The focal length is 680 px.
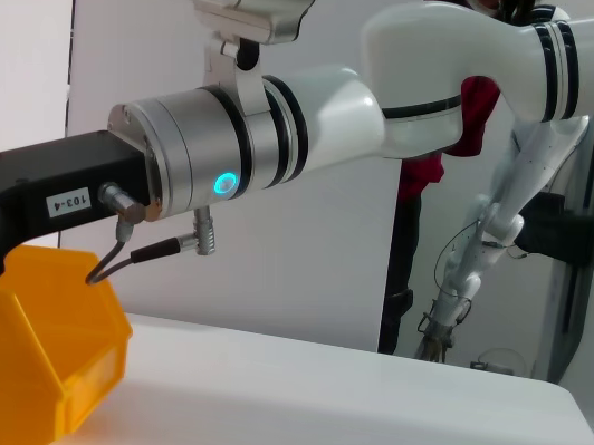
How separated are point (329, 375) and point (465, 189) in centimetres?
186.6

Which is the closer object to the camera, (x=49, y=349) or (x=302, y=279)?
(x=49, y=349)

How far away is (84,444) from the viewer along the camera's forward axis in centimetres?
47.7

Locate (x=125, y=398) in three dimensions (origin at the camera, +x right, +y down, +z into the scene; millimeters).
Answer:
(-141, 146, 563)

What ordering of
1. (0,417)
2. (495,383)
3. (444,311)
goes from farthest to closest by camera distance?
1. (444,311)
2. (495,383)
3. (0,417)

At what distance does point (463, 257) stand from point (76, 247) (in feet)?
4.383

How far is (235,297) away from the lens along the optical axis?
2.694ft

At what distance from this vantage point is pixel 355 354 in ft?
2.447

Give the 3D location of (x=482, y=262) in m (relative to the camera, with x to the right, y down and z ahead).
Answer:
(0.526, 0.114, 1.917)

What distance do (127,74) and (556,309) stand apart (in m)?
1.603

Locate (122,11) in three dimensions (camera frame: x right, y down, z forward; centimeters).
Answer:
(-20.2, -24.4, 80.4)

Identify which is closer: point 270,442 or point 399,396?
point 270,442

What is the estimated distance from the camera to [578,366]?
6.376ft

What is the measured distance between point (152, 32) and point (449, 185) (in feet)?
5.854

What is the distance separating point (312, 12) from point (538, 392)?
47.8 centimetres

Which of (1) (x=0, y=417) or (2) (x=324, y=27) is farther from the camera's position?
(2) (x=324, y=27)

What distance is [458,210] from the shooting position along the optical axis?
2439 mm

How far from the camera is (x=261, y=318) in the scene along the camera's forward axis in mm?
819

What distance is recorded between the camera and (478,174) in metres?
2.416

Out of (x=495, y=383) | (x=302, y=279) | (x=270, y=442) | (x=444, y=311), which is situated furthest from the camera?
(x=444, y=311)

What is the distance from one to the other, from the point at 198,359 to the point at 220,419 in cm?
14.4

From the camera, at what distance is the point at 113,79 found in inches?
32.02

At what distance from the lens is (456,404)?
0.631 meters
